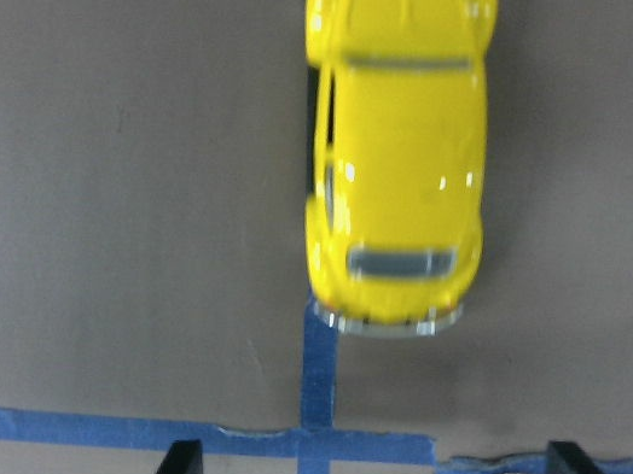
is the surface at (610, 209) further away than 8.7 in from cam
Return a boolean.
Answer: false
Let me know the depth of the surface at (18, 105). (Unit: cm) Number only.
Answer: 16.2
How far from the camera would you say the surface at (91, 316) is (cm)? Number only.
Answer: 16.8
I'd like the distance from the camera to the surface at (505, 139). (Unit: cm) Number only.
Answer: 16.4
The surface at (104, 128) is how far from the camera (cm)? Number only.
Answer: 16.3
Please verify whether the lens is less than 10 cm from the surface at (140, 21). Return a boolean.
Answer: false
